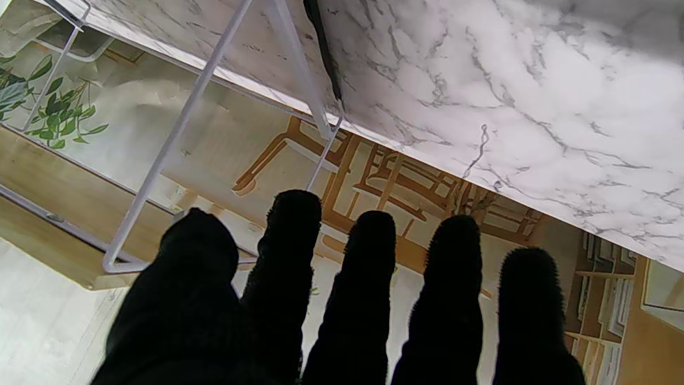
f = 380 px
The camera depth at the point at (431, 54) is 22.9 cm.
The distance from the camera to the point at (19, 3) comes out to 83.9 cm.
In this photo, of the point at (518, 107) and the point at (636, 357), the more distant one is the point at (636, 357).
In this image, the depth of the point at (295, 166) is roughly 75.8 cm.
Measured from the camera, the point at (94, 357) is 61.5 cm away.
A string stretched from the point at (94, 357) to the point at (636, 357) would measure 91.2 cm.
